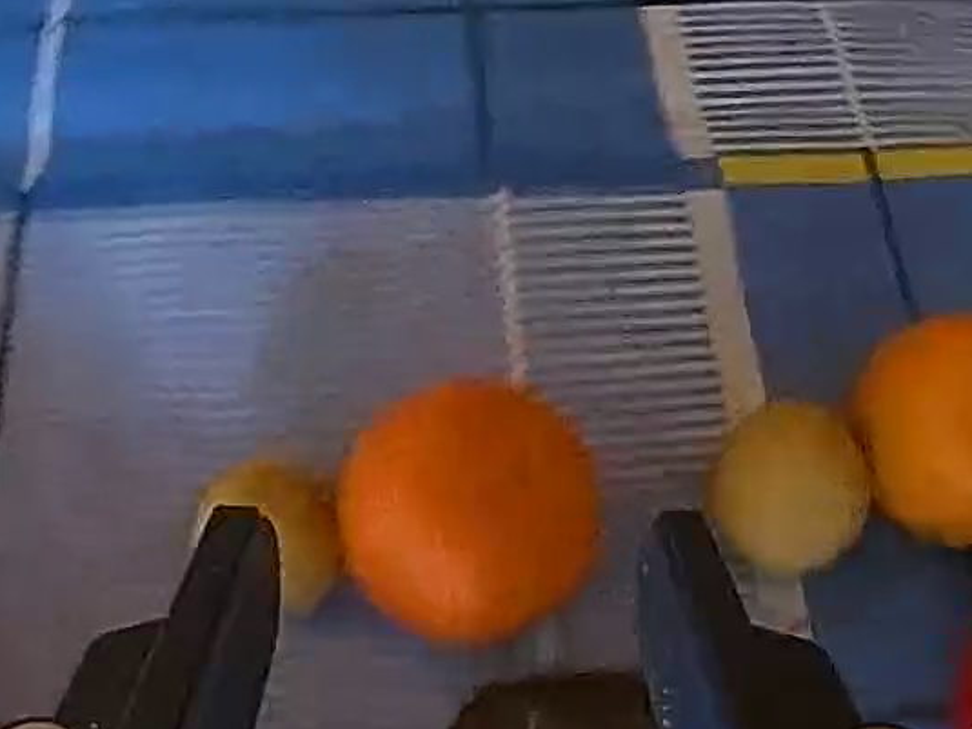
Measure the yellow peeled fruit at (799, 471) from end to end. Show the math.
Real size ≈ 2.7 cm
Edges: (753, 564), (830, 411)
Size in the image = sqrt((830 - 753)^2 + (564 - 411)^2) = 171 px
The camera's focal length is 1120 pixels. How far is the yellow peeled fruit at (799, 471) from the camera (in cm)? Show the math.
Distance = focal length * real size / size in the image = 1120 * 2.7 / 171 = 17.7 cm
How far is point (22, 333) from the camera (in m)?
0.199
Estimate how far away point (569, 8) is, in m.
0.242
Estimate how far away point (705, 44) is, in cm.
23.7
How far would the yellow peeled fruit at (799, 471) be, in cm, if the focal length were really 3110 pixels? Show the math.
Distance = focal length * real size / size in the image = 3110 * 2.7 / 171 = 49.1 cm
